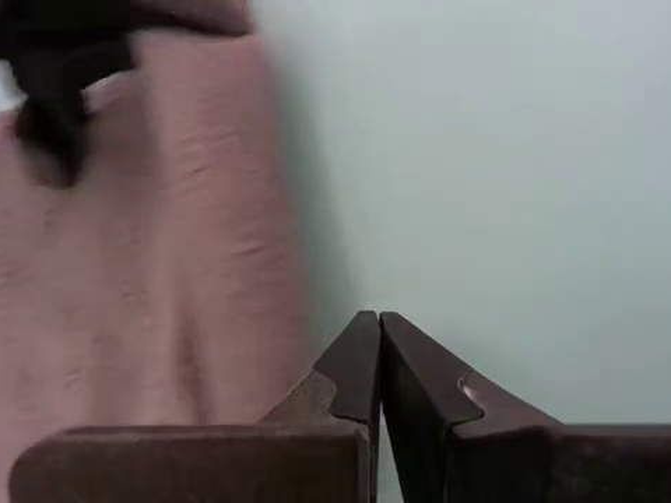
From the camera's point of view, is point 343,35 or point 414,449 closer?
point 414,449

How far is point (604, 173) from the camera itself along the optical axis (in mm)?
162

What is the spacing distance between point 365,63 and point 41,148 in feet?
0.505

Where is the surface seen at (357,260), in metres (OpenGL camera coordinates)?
(0.008, -0.004, -0.176)

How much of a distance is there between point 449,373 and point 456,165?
12.5cm

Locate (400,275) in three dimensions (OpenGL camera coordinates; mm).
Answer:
(24, -9, -168)

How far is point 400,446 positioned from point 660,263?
0.115 meters

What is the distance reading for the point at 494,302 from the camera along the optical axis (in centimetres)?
15.5

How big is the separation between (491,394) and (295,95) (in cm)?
19.2

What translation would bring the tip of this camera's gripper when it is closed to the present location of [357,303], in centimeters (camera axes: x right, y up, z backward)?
(-0.2, 0.1, -5.9)

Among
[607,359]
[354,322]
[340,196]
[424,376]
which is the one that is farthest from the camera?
[340,196]

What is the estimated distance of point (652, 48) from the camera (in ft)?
0.579

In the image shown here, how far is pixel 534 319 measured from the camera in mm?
148

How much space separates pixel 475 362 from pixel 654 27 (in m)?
0.153

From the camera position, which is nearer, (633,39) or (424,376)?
(424,376)

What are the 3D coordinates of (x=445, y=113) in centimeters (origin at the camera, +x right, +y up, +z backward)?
(4.7, 5.9, -19.4)

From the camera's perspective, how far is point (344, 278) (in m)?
0.175

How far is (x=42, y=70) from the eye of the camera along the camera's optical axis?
0.545 ft

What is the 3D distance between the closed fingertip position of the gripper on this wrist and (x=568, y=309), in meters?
0.076

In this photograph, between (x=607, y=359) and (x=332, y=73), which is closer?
(x=607, y=359)

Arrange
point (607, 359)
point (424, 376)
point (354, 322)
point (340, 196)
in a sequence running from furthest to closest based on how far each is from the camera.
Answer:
point (340, 196)
point (607, 359)
point (354, 322)
point (424, 376)

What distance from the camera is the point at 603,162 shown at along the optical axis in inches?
6.44

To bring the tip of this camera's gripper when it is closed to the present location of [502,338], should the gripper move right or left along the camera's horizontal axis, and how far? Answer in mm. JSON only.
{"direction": "right", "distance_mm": 45}

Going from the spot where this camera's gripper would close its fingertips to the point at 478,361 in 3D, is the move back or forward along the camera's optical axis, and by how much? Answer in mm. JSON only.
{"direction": "forward", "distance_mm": 39}

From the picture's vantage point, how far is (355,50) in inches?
8.89

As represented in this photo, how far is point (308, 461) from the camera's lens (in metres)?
0.035

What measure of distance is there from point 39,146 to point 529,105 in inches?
8.29
